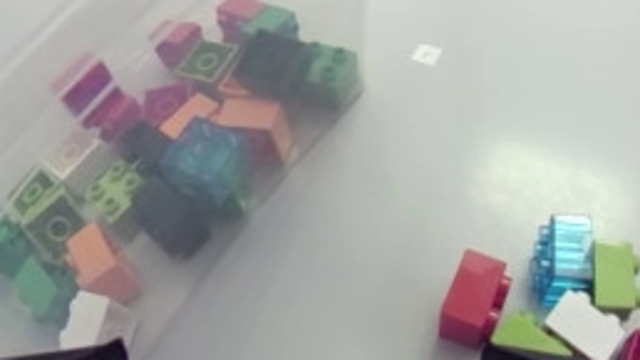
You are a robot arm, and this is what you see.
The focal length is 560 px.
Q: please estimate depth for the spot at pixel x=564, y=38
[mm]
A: It's roughly 335 millimeters from the lens.
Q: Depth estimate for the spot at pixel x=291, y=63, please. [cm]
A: Somewhere near 25.9 centimeters.
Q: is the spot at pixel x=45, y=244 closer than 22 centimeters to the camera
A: Yep.
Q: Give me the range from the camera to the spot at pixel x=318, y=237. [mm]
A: I'd say 286 millimeters.
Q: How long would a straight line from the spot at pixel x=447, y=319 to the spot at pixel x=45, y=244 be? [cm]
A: ~15.7 centimeters
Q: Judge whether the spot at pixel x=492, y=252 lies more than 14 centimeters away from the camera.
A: Yep.
